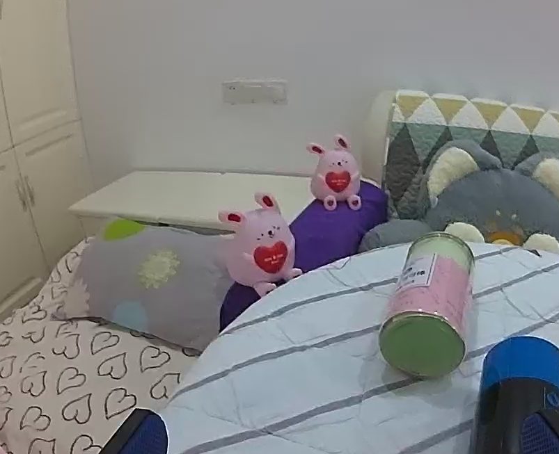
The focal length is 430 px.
A string stretched from the heart-print sheet at (x=73, y=374) to pixel (x=450, y=262) would measure 38.0 inches.
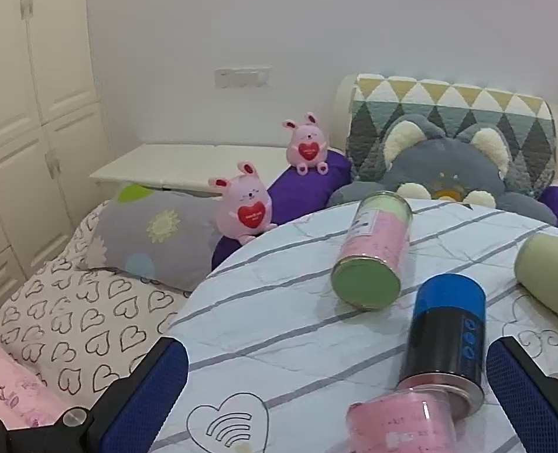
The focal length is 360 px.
A string stretched from the blue-and-black can at (x=448, y=333) to the round table at (x=283, y=336) would measure 5.8 inches.
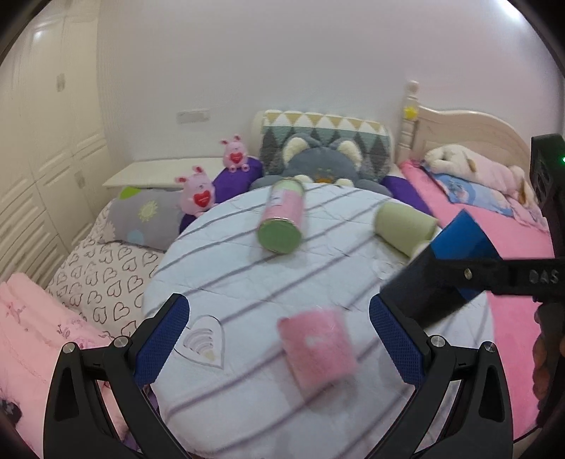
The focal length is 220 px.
A string stretched from the pink cup at (x=320, y=353) to the pink-and-green can at (x=283, y=221) would measure 7.1 inches.
